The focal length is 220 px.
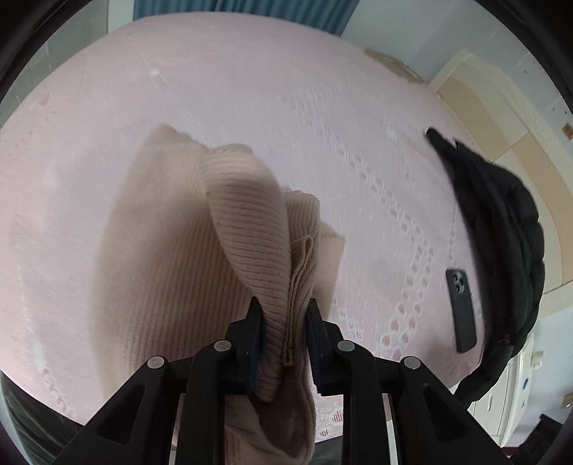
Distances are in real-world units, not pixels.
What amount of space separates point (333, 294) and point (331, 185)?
14.9cm

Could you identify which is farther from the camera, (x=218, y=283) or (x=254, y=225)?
(x=218, y=283)

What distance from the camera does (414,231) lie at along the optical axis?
0.31m

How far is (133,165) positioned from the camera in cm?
20.5

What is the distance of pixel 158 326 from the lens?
0.12m

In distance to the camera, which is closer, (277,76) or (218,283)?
(218,283)

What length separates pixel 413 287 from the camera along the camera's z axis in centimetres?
26.4

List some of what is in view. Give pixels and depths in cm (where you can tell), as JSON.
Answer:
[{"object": "beige ribbed knit garment", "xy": [171, 250], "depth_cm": 14.6}, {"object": "black quilted jacket", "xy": [501, 222]}, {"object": "pink bedspread", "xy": [250, 107], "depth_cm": 30.8}]

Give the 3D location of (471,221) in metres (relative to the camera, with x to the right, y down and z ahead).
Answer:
(0.440, -0.063, 0.372)

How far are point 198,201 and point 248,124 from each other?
197 mm

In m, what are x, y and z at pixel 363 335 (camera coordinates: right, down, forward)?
(0.087, 0.096, 0.217)

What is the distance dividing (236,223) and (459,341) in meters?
0.38

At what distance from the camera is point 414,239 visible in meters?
0.30

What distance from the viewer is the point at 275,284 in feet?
0.35

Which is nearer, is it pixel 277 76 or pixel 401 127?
pixel 277 76

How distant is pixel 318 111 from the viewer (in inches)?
14.10

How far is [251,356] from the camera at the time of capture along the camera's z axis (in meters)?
0.07

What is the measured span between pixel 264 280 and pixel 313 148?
0.27m
